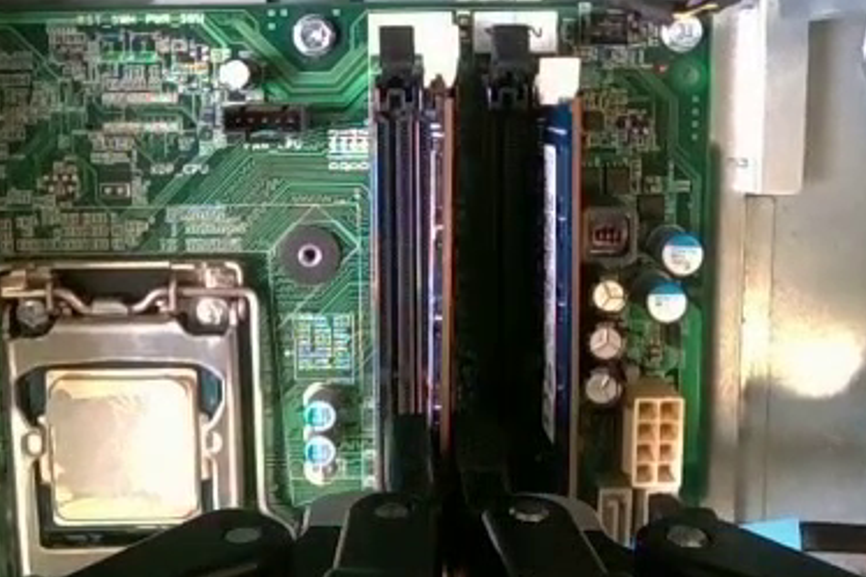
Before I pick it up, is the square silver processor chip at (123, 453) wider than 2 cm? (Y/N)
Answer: Y
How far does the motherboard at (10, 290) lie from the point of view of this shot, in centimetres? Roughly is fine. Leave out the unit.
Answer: 18
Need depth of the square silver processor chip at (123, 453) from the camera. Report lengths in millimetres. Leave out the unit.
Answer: 183
